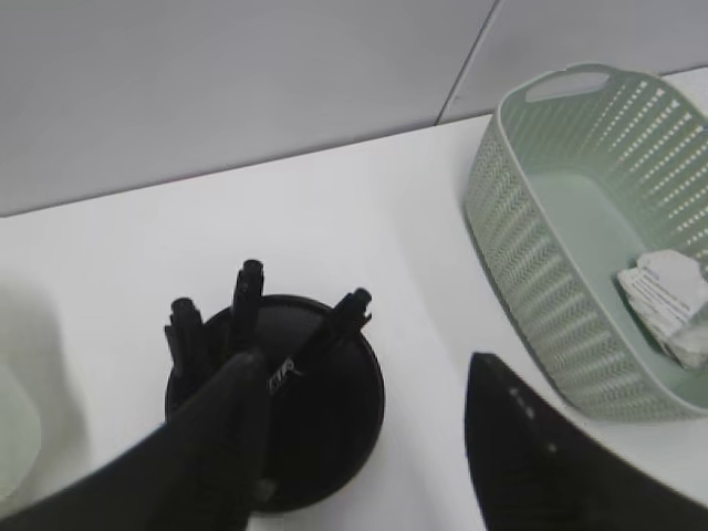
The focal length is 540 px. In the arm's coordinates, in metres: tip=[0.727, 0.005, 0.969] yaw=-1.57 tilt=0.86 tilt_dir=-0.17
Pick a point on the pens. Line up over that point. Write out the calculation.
Pens: at (245, 289)
Where the gripper would land: (289, 476)
Offset right in the picture ≈ -0.030 m
Offset up in the picture ≈ 0.056 m
Picture right, in the arm's axes = (cos(yaw), sin(yaw)) = (cos(-1.57), sin(-1.57)) = (0.001, -1.000)
Picture up, in the arm's axes = (-sin(yaw), cos(yaw)) = (1.000, 0.001)
Move = offset right * picture right + offset up * picture up = -0.030 * (0.001, -1.000) + 0.056 * (1.000, 0.001) = (0.056, 0.030) m
Goal = tip + move = (0.727, 0.005) + (0.056, 0.030) = (0.783, 0.035) m
Length of the move = sqrt(0.056^2 + 0.030^2) = 0.064 m
Already lined up (within 0.02 m)? 0.064 >= 0.02, so no
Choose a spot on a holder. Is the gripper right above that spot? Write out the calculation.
Holder: at (326, 415)
Where the gripper would land: (289, 476)
Offset right in the picture ≈ 0.008 m
Offset up in the picture ≈ 0.018 m
Picture right, in the arm's axes = (cos(yaw), sin(yaw)) = (cos(-1.57), sin(-1.57)) = (0.001, -1.000)
Picture up, in the arm's axes = (-sin(yaw), cos(yaw)) = (1.000, 0.001)
Move = offset right * picture right + offset up * picture up = 0.008 * (0.001, -1.000) + 0.018 * (1.000, 0.001) = (0.018, -0.008) m
Goal = tip + move = (0.727, 0.005) + (0.018, -0.008) = (0.745, -0.003) m
Length of the move = sqrt(0.018^2 + (-0.008)^2) = 0.01970 m
Lined up (within 0.02 m)? 0.01970 < 0.02, so yes
